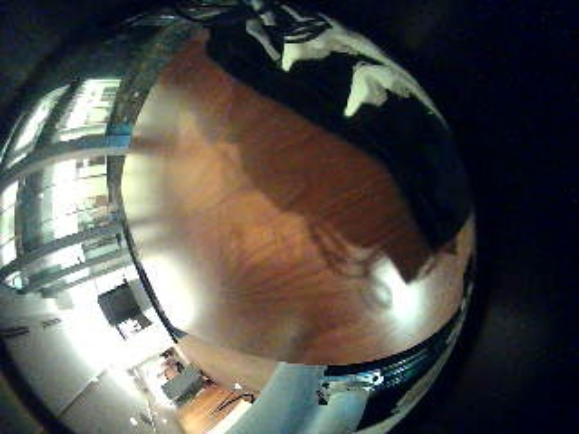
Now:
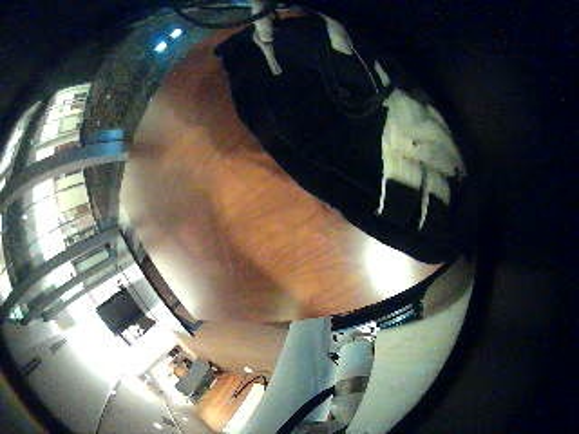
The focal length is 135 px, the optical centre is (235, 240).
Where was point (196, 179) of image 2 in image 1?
[166, 165]
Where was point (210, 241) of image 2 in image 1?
[176, 240]
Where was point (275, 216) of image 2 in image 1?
[241, 206]
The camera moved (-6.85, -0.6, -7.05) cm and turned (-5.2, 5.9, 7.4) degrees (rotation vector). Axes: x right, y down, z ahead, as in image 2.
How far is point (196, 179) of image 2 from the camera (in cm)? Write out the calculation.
Same point in image 1: (166, 165)
Lens distortion: too large to triangulate
Depth by eye ≈ 22.8 cm
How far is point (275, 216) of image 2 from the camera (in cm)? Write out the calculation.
Same point in image 1: (241, 206)
Lens distortion: small
With the camera's turn undone = (241, 206) rotated by (5.2, -5.9, -7.4) degrees = (222, 193)
Disparity in x = 222 − 275 = -53 px
Pixels from centre = 222 − 235 = -13 px
Depth = (focal length × move right − pixels from centre × move ahead) / disparity = (135 × (-6.85) − (-13) × (-7.05)) / (-53) = (-924.75 − 91.65) / (-53) = -1016.4 / (-53) = 19.2 cm
